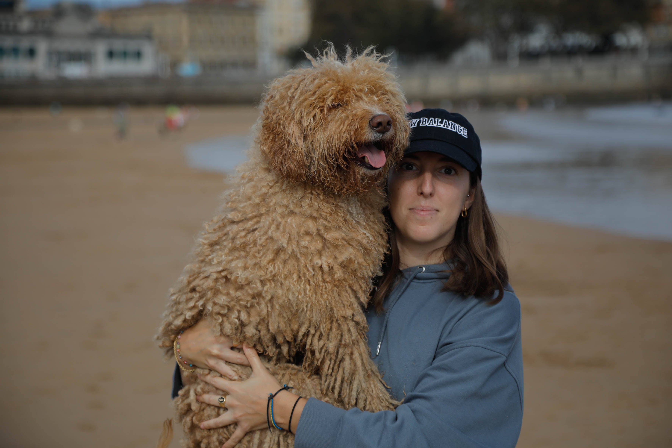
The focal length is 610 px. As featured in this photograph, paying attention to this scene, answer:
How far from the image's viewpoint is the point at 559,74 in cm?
5672

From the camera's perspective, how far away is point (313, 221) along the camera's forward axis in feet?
7.55

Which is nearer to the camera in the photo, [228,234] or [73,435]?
[228,234]

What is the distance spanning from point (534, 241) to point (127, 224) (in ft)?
23.0

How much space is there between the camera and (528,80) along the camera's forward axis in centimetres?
5672

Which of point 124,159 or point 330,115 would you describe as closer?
point 330,115

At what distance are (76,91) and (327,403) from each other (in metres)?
58.2

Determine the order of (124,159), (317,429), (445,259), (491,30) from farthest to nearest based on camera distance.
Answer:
1. (491,30)
2. (124,159)
3. (445,259)
4. (317,429)

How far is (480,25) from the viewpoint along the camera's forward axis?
65.2 m

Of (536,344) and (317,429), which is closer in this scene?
(317,429)

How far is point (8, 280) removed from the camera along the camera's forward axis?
25.4 feet

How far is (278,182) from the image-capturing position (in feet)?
7.69

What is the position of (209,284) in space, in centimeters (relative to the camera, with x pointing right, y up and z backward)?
(-46, -22, -223)

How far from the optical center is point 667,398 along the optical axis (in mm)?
4984

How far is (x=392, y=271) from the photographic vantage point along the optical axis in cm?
238

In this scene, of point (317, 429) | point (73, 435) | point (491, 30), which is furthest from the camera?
point (491, 30)

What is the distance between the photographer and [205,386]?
2275mm

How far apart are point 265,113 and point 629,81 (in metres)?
60.4

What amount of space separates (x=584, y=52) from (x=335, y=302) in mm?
72894

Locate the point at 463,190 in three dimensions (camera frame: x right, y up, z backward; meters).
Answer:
(0.48, 0.13, -2.30)

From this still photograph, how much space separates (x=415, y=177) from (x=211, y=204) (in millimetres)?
10795

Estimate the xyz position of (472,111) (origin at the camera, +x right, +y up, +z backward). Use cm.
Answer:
(1147, 945, -5112)

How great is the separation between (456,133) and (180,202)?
37.2ft
